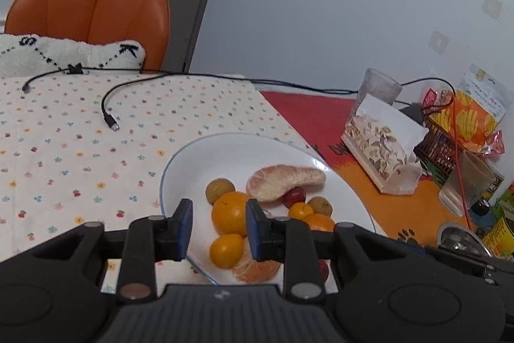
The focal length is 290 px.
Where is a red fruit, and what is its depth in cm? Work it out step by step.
Location: (294, 195)
Opposite edges: (282, 202), (305, 192)
Size in pixels = √((305 - 282)² + (202 - 192)²) = 25 px
Real size ≈ 2.6 cm
Distance = focal length · real size / size in pixels = 290 · 2.6 / 25 = 30.2 cm
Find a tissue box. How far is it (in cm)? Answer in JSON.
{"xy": [379, 135], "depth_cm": 40.6}
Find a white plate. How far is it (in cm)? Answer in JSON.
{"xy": [231, 156], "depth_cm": 31.2}
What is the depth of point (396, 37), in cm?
72.5
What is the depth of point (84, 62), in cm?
64.9
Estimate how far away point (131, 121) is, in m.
0.358
